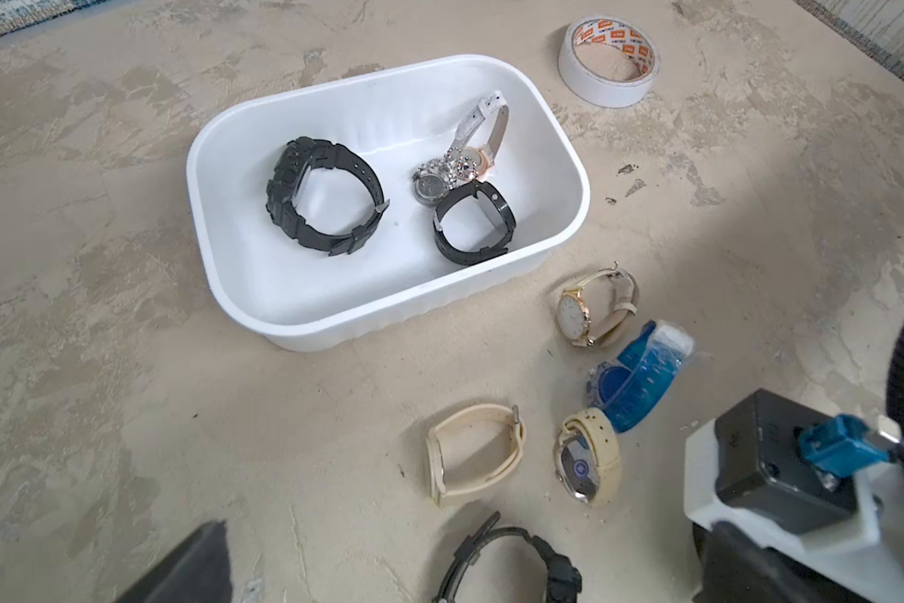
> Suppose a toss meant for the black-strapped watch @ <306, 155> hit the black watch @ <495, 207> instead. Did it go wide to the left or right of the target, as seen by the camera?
Right.
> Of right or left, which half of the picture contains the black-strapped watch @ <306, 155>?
Left.
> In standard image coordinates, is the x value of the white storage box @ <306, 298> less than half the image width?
Yes.
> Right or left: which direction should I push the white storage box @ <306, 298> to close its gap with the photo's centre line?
Right.
